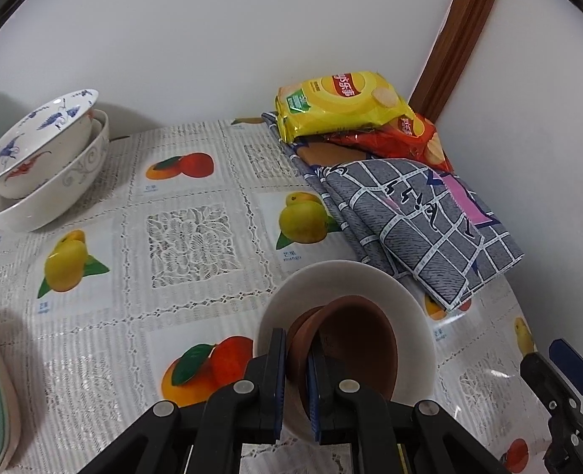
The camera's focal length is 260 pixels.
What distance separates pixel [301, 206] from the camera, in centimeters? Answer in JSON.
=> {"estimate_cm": 26.9}
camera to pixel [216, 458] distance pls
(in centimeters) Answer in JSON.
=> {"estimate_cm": 4.2}
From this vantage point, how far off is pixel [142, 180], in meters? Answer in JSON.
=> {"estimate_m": 0.261}
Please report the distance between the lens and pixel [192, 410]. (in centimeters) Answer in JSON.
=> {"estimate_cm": 6.5}
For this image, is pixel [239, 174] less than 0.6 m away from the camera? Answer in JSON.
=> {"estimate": true}
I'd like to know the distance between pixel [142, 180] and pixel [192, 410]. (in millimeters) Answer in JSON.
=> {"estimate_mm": 271}
